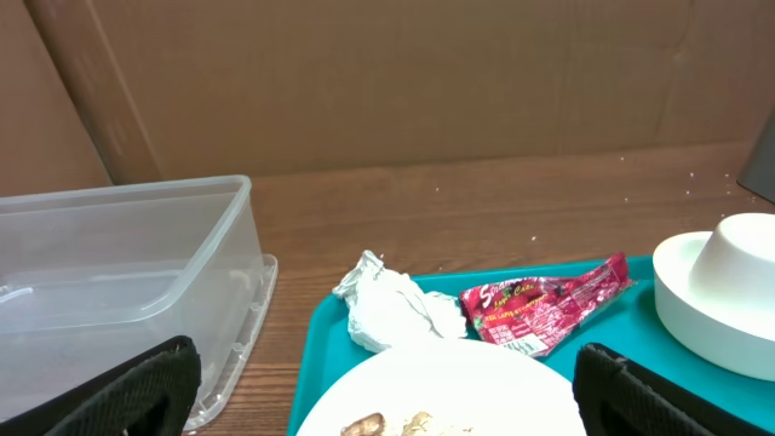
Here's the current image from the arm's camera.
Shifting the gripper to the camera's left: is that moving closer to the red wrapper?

no

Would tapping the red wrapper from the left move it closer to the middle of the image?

no

